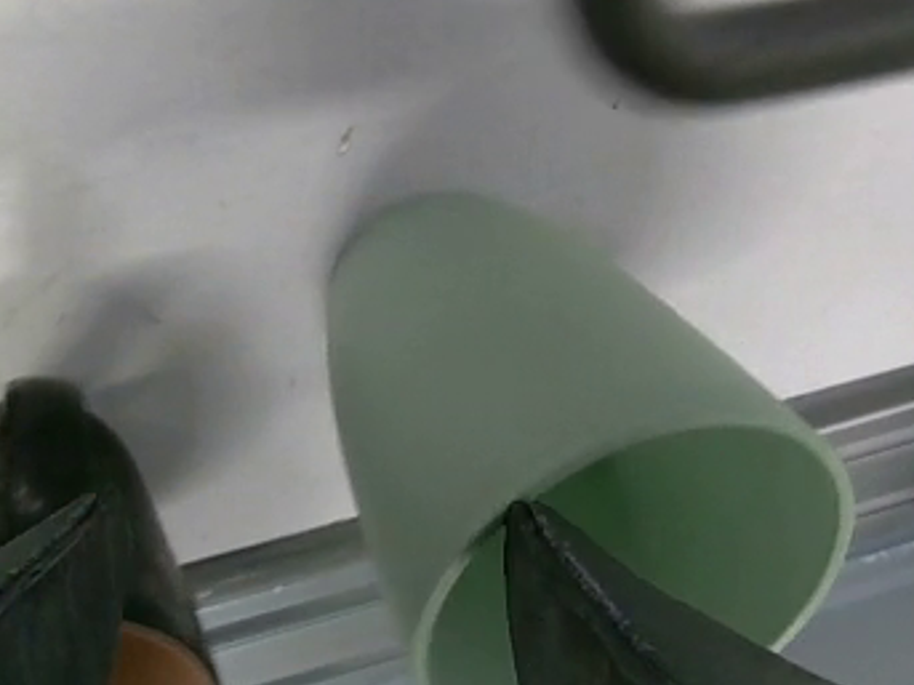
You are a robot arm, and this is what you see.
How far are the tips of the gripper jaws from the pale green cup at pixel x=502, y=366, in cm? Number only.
4.3

